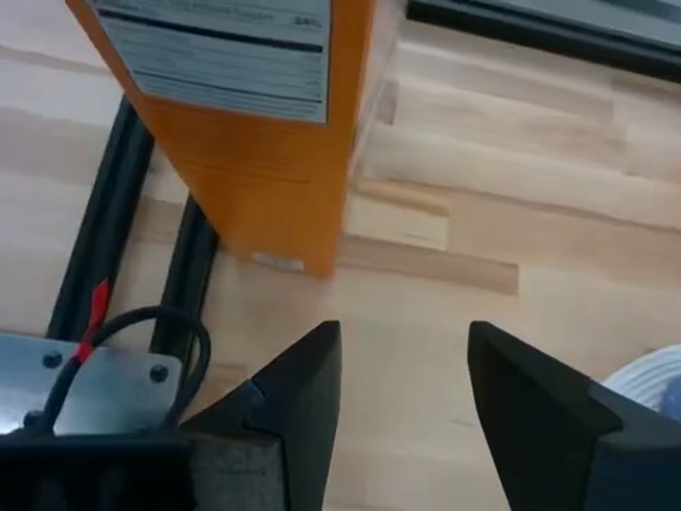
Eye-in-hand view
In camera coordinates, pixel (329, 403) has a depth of 8.6 centimeters.
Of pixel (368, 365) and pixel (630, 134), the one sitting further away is pixel (630, 134).
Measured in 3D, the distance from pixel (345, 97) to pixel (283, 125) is 2.4 centimeters.
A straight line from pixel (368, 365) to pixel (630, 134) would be 27.8 centimeters long.
